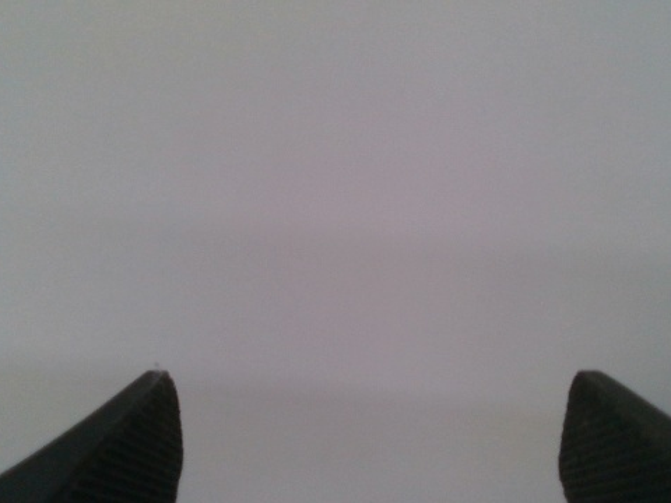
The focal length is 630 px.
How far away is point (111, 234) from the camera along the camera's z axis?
1.980ft

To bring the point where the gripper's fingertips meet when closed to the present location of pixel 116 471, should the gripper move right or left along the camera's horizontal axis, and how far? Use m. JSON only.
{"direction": "left", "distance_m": 0.038}

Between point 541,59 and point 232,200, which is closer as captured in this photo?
point 541,59

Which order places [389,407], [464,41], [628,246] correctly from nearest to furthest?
[464,41]
[628,246]
[389,407]

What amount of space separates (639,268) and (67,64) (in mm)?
538

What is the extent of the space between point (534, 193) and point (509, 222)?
0.111ft

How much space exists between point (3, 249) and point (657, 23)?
61.3 centimetres

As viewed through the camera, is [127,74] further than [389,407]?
No

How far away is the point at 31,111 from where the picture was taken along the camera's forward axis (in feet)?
1.86

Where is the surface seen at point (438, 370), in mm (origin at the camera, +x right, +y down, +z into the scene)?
(104, 121, 639)

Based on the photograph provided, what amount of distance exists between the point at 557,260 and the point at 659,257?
0.09 metres

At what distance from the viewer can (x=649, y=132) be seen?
0.53 m

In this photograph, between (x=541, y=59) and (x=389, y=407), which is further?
(x=389, y=407)

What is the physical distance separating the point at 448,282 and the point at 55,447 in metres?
0.53

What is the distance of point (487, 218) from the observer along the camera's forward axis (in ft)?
1.87

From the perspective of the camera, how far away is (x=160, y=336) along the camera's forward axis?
643mm

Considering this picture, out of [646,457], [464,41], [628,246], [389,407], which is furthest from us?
[389,407]

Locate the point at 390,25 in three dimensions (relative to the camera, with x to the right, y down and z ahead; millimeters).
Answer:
(45, -183, 512)

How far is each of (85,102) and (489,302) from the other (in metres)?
0.41

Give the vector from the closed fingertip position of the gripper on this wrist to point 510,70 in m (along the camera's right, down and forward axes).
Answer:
(0.136, -0.179, 0.400)

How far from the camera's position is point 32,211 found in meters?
0.60

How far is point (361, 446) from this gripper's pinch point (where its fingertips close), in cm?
50.4

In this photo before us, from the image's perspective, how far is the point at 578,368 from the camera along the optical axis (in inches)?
24.56

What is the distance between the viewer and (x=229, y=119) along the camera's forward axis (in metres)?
0.55

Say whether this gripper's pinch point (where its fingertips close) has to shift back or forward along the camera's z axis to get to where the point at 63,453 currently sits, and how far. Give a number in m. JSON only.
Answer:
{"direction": "back", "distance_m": 0.032}

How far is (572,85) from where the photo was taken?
0.52 metres

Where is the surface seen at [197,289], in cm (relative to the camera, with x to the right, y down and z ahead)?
(-13.5, 3.8, 62.1)
